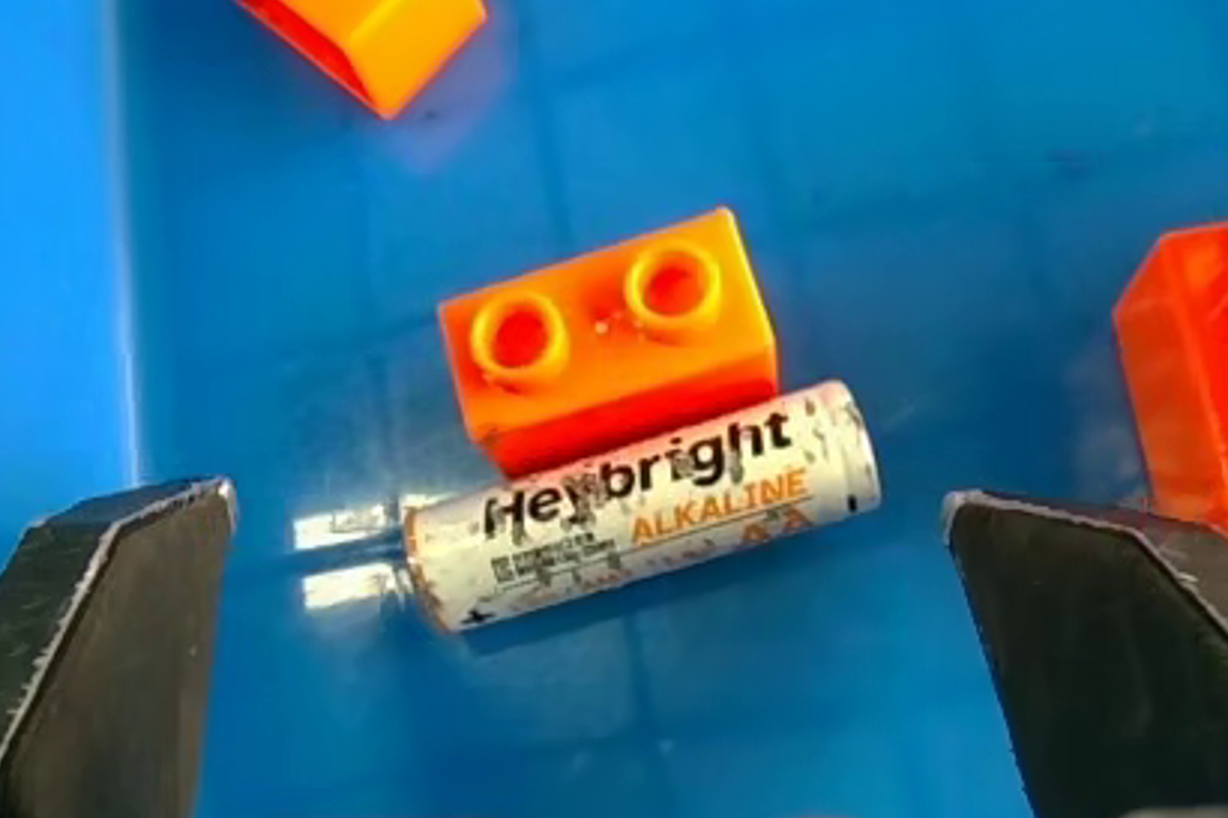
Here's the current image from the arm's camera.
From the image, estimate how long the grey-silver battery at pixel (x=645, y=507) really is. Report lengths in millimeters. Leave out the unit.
46
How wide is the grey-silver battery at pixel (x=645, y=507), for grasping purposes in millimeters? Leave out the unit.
13
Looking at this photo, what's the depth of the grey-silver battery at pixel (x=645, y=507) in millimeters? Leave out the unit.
116
